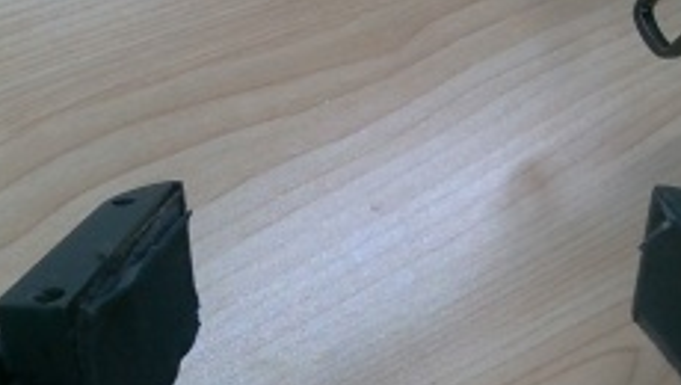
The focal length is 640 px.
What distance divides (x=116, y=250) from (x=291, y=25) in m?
0.15

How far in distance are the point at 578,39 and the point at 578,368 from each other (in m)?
0.13

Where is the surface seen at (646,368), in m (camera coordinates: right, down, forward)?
(0.088, 0.050, 0.176)

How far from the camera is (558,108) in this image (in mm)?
219

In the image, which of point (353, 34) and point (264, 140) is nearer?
point (264, 140)

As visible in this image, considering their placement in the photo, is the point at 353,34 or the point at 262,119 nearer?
the point at 262,119

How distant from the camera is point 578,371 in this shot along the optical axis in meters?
0.17

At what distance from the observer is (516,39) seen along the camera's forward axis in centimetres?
23.2

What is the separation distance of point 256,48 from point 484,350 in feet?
0.38

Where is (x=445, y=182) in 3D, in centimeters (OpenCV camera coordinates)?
(3.2, -0.3, 19.6)

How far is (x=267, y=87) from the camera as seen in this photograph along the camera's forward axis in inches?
7.99

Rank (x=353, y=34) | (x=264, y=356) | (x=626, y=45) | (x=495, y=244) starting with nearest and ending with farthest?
(x=264, y=356) → (x=495, y=244) → (x=353, y=34) → (x=626, y=45)

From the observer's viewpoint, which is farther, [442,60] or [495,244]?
[442,60]

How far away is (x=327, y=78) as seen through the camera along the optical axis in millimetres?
209

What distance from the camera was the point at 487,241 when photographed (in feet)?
0.62

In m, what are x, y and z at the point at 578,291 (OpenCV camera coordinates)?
(0.070, 0.029, 0.185)

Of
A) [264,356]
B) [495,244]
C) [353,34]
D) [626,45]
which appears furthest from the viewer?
[626,45]

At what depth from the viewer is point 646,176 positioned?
211mm

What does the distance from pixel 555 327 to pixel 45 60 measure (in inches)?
6.54

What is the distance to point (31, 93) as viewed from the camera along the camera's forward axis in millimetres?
188

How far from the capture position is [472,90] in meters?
0.22

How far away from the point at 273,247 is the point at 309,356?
0.105ft
